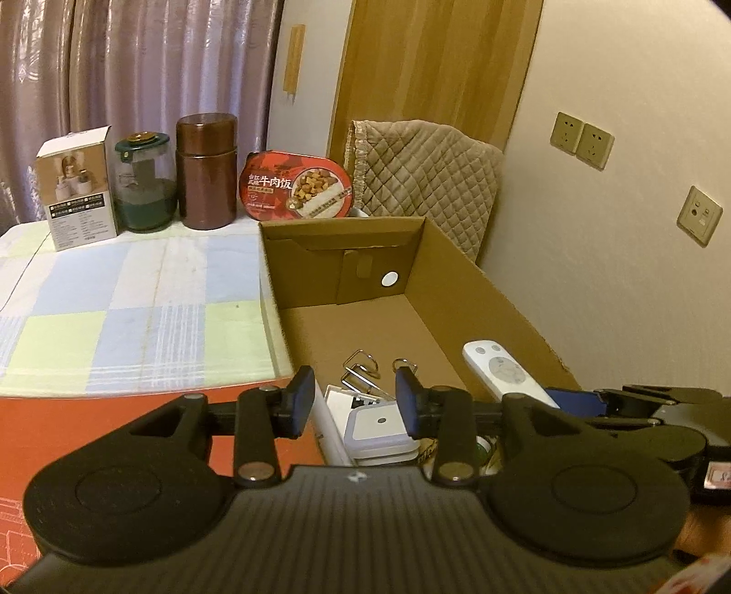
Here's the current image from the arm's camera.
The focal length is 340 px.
Q: Estimate how far from the lens the white square case located at (376,427) is. I need it in cm. Leave out the unit.
A: 27.3
Q: is the spot at pixel (601,189) behind the small carton located at (79,187) depth-wise
Yes or no?
A: Yes
Q: I'm trying to tell which is farther from the camera, the spot at pixel (292,63) or the brown canister located at (207,171).
A: spot at pixel (292,63)
Q: Find the depth of the red meal tub located at (297,184). I need it in cm. Leave out the unit.
A: 57.8
Q: At what distance from the camera does the spot at pixel (239,285) appear in cm? Leave out the unit.
A: 46.7
Q: I need the actual distance from the brown canister located at (207,171) to the small carton located at (79,187), not the on-screen one. I need it in cm. Leave out the unit.
A: 23.3
